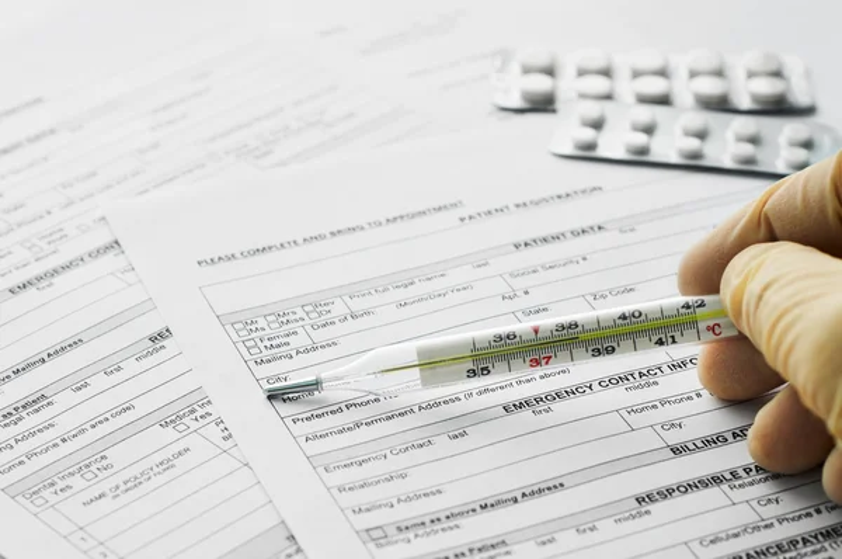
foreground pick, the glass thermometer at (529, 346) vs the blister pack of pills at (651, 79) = the glass thermometer
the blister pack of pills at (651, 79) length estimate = 92 millimeters
